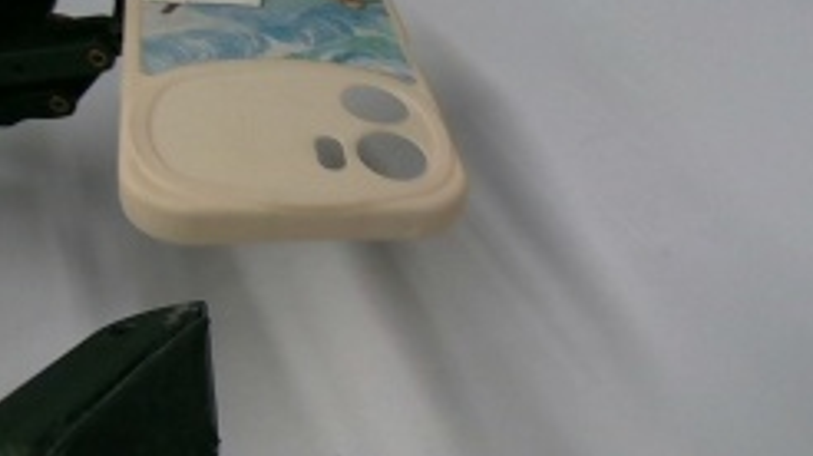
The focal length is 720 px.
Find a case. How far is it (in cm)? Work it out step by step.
Location: (279, 90)
Edges: (123, 76), (424, 76)
Size in the image = 424 - 123 = 301 px
Real size: about 7.7 cm
Depth = focal length * real size / size in the image = 720 * 7.7 / 301 = 18.4 cm
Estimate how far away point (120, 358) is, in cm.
7.5
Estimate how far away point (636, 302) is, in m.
0.23
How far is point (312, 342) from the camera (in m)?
0.25
